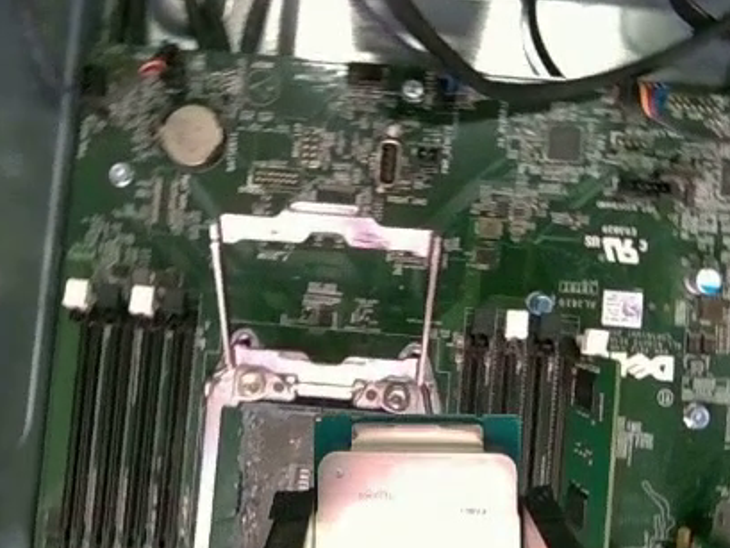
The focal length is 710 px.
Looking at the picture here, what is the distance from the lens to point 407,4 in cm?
18.2

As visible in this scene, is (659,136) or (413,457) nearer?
(413,457)

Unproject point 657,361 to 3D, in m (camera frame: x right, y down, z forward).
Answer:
(0.095, 0.028, 0.231)

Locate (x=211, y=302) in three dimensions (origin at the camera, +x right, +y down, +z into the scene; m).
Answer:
(-0.050, 0.009, 0.235)

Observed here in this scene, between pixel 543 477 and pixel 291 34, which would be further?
pixel 291 34

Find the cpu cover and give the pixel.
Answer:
[329, 227]

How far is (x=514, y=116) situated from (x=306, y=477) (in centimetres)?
13.6

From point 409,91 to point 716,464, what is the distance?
0.16 metres

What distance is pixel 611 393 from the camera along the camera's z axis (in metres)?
0.20

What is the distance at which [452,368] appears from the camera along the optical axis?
0.760 feet

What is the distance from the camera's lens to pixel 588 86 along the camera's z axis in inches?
8.84

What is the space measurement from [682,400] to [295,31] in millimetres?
182

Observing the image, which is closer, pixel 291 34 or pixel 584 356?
pixel 584 356

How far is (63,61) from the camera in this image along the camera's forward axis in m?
0.23

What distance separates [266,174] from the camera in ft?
0.77

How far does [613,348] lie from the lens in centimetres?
23.1

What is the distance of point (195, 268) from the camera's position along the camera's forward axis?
0.771 ft

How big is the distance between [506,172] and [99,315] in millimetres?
139
